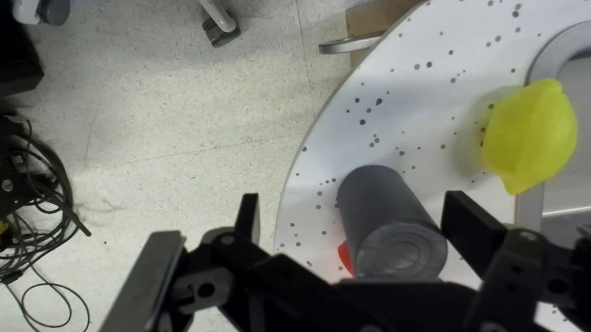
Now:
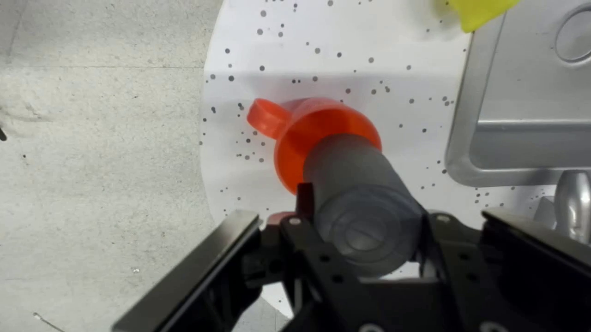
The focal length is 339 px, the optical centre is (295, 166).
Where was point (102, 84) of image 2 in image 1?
[164, 171]
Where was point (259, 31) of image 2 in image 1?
[317, 205]
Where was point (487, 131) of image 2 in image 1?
[553, 221]
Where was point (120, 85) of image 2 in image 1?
[179, 170]
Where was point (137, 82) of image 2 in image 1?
[193, 165]
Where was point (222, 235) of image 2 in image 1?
on the gripper
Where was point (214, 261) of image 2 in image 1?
on the gripper
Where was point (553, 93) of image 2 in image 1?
out of view
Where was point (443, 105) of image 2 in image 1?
hidden
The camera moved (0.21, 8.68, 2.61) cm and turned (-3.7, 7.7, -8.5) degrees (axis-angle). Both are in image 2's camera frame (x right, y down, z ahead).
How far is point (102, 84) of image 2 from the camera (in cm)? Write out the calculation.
Match in image 1: (164, 171)
Lens distortion: small
Corrected for the turn = (164, 171) rotated by (3.7, -7.7, 8.5) degrees = (111, 124)
Shift in y = 124 - 84 = 40 px
Pixels from centre = 124 - 166 = -42 px
Depth = (focal length * move down - pixels from centre * move ahead) / shift = (339 * 8.68 - (-42) * 2.61) / 40 = (2942.52 - (-109.62)) / 40 = 3052.14 / 40 = 76.3 cm
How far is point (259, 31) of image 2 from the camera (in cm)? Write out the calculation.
Match in image 1: (317, 205)
Lens distortion: small
Corrected for the turn = (317, 205) rotated by (3.7, -7.7, 8.5) degrees = (267, 182)
Shift in y = 182 - 31 = 151 px
Pixels from centre = 182 - 166 = 16 px
Depth = (focal length * move down - pixels from centre * move ahead) / shift = (339 * 8.68 - 16 * 2.61) / 151 = (2942.52 - 41.76) / 151 = 2900.76 / 151 = 19.2 cm
